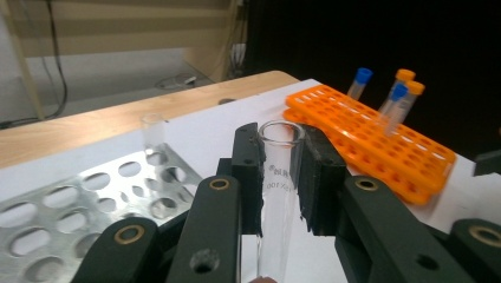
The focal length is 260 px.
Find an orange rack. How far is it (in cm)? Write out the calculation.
Position in the image: (402, 158)
Edge pixels: (287, 99), (444, 184)
Size in pixels = sqrt((444 - 287)^2 + (184 - 99)^2) = 179 px
Actual size: about 23.7 cm
Depth = focal length * actual size / size in pixels = 260 * 23.7 / 179 = 34.4 cm
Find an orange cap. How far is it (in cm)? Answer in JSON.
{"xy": [416, 86], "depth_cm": 32.8}
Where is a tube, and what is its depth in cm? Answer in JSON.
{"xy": [280, 132], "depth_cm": 10.5}
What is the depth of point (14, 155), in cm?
30.4
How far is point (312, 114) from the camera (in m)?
0.390
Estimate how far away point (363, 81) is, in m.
0.338
